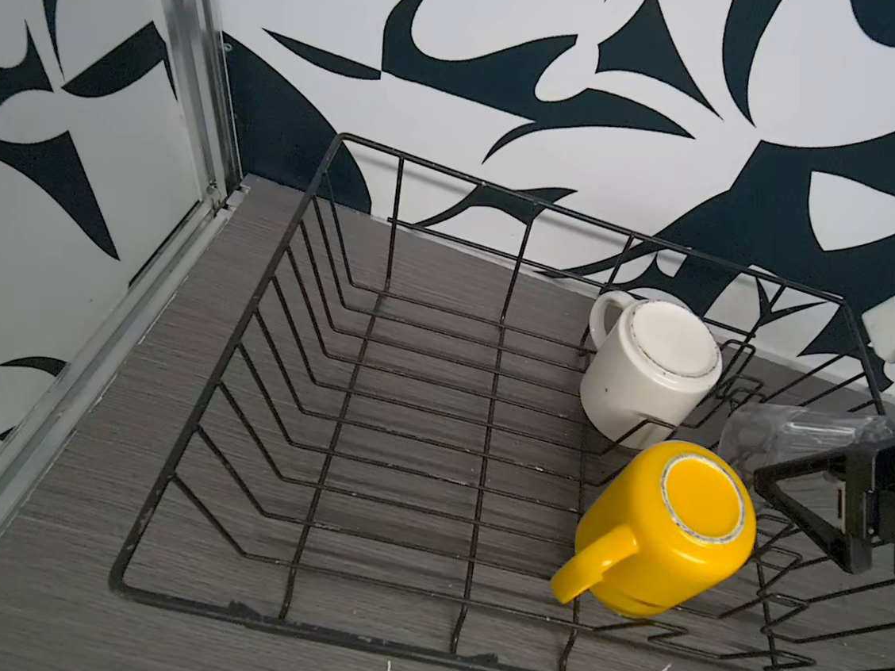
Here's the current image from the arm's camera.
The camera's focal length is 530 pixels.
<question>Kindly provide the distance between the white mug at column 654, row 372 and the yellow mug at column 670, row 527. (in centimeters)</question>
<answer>12</answer>
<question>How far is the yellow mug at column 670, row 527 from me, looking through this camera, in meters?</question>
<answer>0.28</answer>
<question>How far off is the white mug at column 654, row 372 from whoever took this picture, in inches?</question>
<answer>15</answer>
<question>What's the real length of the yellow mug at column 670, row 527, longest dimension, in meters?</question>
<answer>0.11</answer>
